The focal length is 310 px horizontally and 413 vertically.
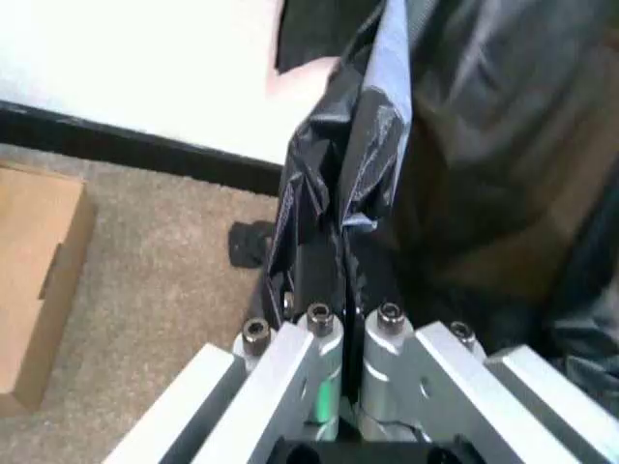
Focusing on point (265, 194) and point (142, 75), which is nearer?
point (142, 75)

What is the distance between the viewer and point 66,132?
0.41 metres

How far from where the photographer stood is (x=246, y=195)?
1.680ft

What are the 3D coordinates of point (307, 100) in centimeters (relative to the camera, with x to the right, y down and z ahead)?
(-0.5, -14.2, 43.1)

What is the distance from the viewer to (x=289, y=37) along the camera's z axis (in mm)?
302

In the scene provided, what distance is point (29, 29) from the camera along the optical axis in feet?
1.11

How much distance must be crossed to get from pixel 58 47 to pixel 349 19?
1.090 ft

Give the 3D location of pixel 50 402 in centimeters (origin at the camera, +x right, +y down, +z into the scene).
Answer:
(-26.3, 12.5, 31.1)

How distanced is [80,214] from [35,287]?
8.4 cm

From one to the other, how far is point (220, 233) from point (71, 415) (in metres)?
0.23

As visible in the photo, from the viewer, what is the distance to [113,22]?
13.49 inches

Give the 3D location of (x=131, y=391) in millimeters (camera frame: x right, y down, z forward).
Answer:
(-199, 128, 342)

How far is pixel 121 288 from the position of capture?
1.260 feet

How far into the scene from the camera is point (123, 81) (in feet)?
1.27

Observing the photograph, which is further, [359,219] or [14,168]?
[14,168]

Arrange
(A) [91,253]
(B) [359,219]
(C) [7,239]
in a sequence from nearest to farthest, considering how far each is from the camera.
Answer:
(B) [359,219]
(C) [7,239]
(A) [91,253]

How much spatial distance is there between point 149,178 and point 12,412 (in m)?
0.26

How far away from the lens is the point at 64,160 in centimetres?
42.9

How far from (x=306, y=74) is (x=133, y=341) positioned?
0.33 metres

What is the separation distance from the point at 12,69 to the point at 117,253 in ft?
0.65

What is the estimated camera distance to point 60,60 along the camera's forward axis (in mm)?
362

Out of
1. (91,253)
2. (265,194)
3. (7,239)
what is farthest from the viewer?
(265,194)

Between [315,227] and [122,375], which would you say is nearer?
[315,227]
